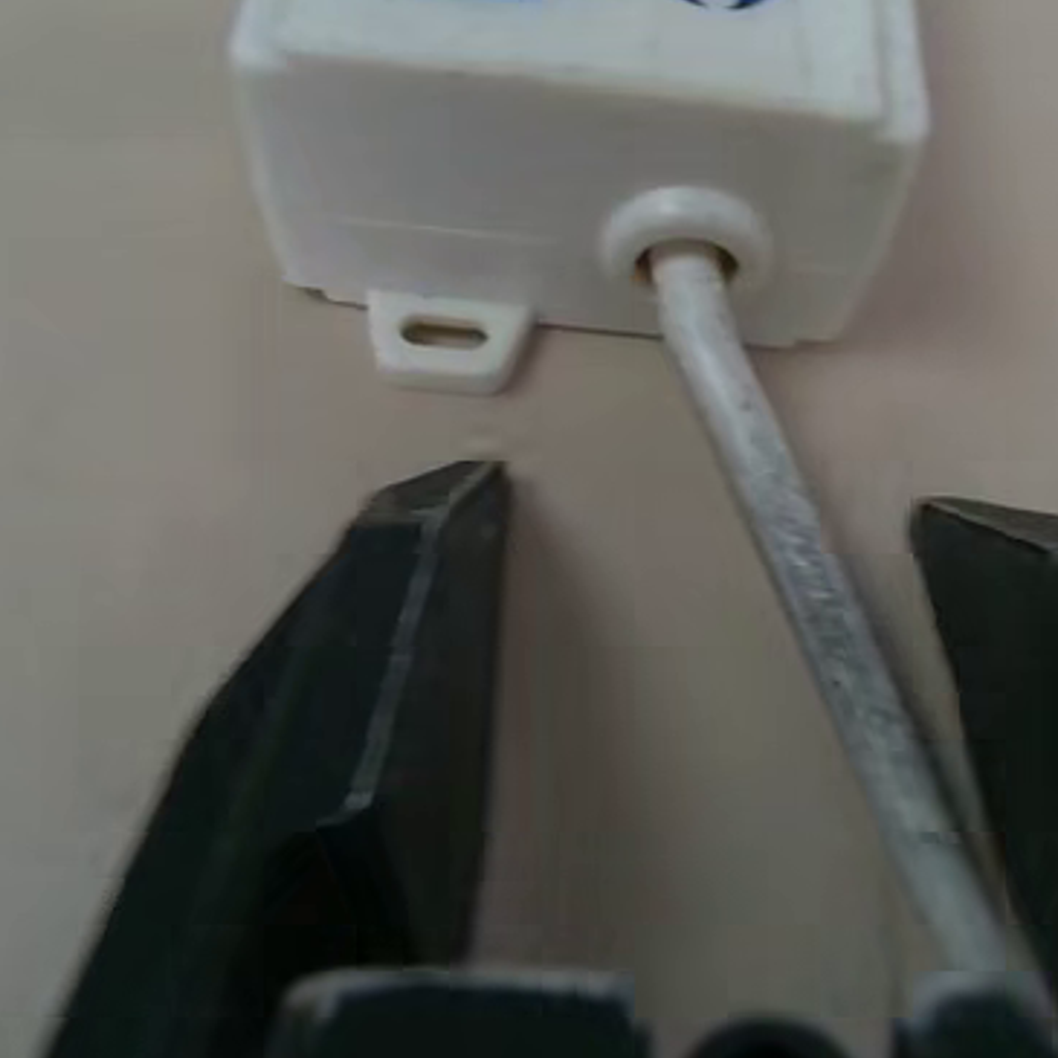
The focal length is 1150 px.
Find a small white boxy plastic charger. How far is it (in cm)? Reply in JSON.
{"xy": [572, 21], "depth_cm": 9.7}
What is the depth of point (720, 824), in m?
0.094
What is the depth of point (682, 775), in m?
0.096
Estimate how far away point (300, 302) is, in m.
0.118
